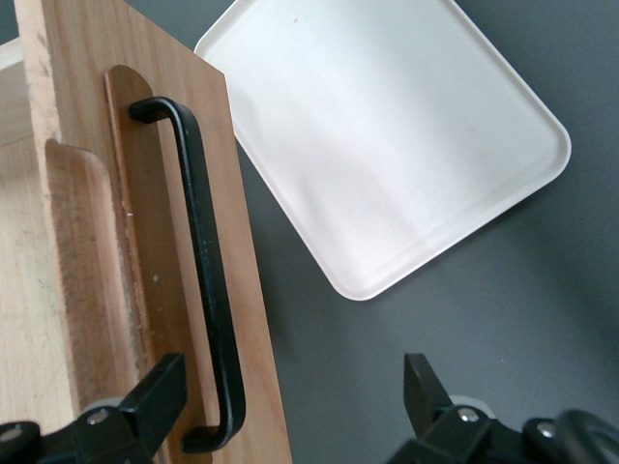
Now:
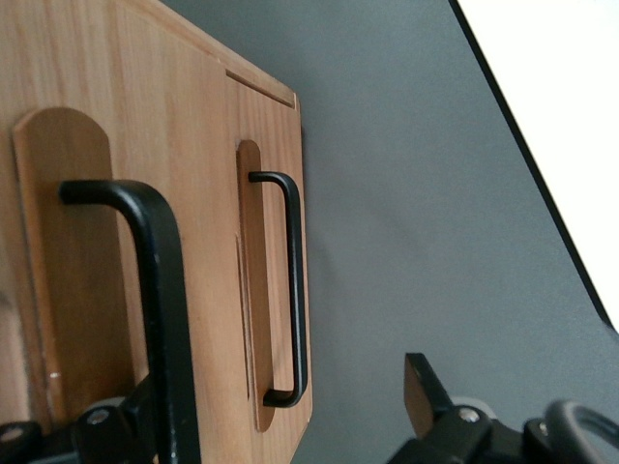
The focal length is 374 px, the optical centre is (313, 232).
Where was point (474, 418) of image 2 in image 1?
on the gripper
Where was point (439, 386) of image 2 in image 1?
on the gripper
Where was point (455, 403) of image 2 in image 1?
on the gripper
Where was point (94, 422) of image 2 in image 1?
on the gripper
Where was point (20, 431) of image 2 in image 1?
on the gripper
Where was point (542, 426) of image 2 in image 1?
on the gripper
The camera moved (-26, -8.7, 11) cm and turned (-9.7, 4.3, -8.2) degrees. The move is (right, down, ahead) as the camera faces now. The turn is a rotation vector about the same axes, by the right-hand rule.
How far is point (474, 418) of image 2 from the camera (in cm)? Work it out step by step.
Match in image 1: it moves with the camera, so can't triangulate
Depth ≈ 9.2 cm
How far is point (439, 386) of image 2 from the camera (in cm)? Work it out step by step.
Match in image 1: it moves with the camera, so can't triangulate
Depth ≈ 11.3 cm
